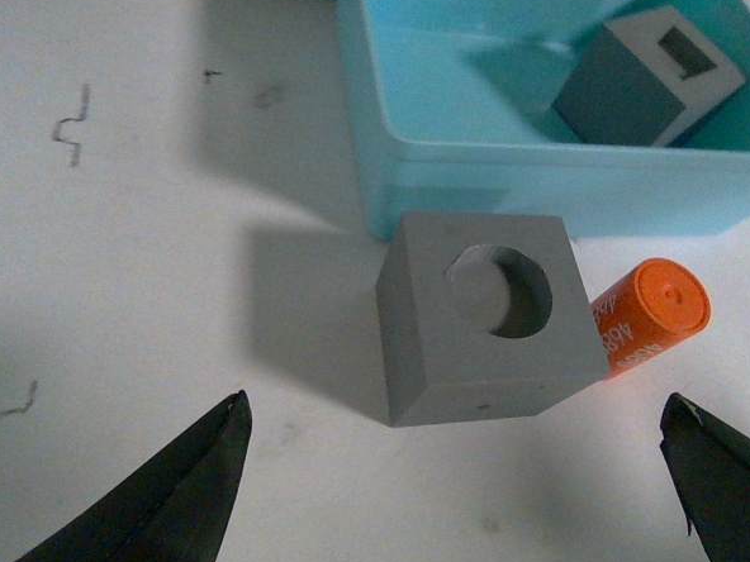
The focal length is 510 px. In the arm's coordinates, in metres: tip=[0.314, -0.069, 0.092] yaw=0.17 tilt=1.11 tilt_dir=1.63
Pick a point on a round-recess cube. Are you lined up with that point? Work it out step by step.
Round-recess cube: pixel (483, 315)
Going straight down, the gripper lands at: (331, 525)
Error right in the image ≈ 0.055 m
Error up in the image ≈ 0.082 m
Image right, in the arm's axes = (cos(yaw), sin(yaw)) = (cos(0.17), sin(0.17)) = (0.986, 0.169)
Image up, in the arm's axes = (-sin(yaw), cos(yaw)) = (-0.169, 0.986)
Move = error right × image right + error up × image up = 0.055 × (0.986, 0.169) + 0.082 × (-0.169, 0.986) = (0.040, 0.090) m
Goal = tip + move = (0.314, -0.069) + (0.040, 0.090) = (0.354, 0.021) m
Length of the move = √(0.040² + 0.090²) = 0.098 m
Lined up (within 0.02 m)? 0.098 ≥ 0.02, so no
